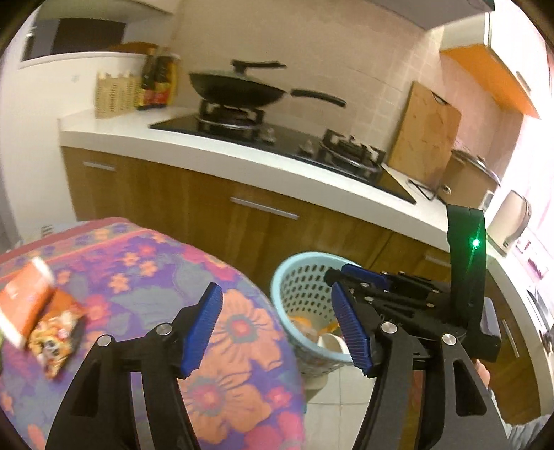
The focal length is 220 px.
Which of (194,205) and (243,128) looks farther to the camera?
(243,128)

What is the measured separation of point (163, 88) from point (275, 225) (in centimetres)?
78.6

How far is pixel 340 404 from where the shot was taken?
0.695 metres

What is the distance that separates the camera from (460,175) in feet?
1.941

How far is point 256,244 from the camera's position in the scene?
0.522 meters

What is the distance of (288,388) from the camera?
189 millimetres

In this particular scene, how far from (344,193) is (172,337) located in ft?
1.289

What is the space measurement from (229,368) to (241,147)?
41.3 cm

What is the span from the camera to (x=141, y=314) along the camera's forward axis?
208 millimetres

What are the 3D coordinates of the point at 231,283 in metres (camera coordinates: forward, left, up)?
(0.292, 0.063, -0.081)

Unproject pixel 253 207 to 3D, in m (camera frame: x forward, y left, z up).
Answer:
(0.467, 0.051, 0.037)

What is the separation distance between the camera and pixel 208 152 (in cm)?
39.4

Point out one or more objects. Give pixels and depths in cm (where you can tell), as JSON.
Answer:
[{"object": "kitchen counter", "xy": [242, 160], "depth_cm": 39.6}, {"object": "flowered cloth", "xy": [143, 280], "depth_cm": 24.6}, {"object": "smaller printed packet", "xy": [56, 337]}, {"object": "white paper cup", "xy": [331, 342], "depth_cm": 39.0}, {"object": "pale blue basket", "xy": [296, 280], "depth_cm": 49.8}, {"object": "black wok", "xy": [239, 88], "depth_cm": 50.7}]

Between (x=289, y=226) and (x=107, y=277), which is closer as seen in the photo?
(x=107, y=277)

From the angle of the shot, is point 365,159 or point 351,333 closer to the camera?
point 351,333

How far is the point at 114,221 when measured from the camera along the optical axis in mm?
310

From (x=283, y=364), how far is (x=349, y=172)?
1.370 ft

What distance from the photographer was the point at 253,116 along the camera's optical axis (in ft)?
2.159
